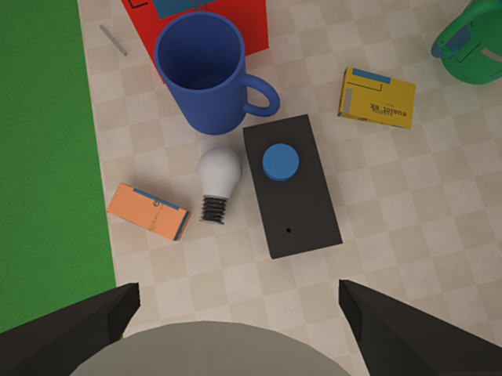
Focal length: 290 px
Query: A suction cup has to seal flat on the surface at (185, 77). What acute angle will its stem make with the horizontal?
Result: 0 deg
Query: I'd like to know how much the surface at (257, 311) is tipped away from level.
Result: 0 deg
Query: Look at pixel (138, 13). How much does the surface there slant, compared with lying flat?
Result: 74 deg
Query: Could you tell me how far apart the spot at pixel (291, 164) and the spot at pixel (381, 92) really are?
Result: 6 inches
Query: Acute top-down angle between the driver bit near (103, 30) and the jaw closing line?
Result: 50 deg
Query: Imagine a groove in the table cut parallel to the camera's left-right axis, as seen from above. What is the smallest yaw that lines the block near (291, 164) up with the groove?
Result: 77 deg
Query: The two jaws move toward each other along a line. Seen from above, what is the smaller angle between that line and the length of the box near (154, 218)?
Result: 24 deg
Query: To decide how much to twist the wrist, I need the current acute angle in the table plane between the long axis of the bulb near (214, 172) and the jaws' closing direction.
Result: 81 deg
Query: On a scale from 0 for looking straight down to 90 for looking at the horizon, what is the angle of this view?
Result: 10 deg
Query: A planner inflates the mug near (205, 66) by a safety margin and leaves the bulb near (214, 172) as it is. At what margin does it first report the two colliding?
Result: 1 inch
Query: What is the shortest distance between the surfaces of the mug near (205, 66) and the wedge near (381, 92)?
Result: 3 inches
